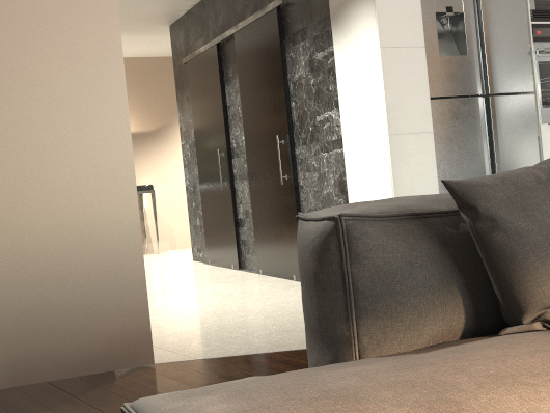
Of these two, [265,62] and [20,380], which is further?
[265,62]

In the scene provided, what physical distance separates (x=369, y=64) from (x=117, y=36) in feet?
6.09

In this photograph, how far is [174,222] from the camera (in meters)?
11.8

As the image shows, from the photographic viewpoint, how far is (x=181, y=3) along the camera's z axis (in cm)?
854

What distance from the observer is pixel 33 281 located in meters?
3.91

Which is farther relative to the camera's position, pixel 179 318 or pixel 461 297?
pixel 179 318

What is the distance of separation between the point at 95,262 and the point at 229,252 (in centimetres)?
431

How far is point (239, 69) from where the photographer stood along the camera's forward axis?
752 centimetres

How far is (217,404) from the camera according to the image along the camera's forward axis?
1493mm

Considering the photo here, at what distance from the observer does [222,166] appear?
8229 mm

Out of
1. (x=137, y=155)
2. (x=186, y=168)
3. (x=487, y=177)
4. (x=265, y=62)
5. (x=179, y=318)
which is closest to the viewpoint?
(x=487, y=177)

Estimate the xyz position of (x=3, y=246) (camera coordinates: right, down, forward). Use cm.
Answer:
(-114, 17, 387)

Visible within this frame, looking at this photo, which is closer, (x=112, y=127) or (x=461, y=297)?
(x=461, y=297)

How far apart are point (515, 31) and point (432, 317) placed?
4321 mm

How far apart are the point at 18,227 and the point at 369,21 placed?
8.18ft

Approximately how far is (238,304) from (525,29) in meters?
2.55

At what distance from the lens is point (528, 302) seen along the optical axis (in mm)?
1761

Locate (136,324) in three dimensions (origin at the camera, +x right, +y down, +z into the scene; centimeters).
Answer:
(-61, 52, 406)

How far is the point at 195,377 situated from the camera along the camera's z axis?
371 cm

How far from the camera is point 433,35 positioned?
547 cm

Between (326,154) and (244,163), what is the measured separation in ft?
5.78

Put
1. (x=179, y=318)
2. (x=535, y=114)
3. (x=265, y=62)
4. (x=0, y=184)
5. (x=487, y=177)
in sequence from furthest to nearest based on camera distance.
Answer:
(x=265, y=62) > (x=535, y=114) > (x=179, y=318) > (x=0, y=184) > (x=487, y=177)

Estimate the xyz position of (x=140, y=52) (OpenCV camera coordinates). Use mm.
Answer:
(-1654, -1902, 11260)
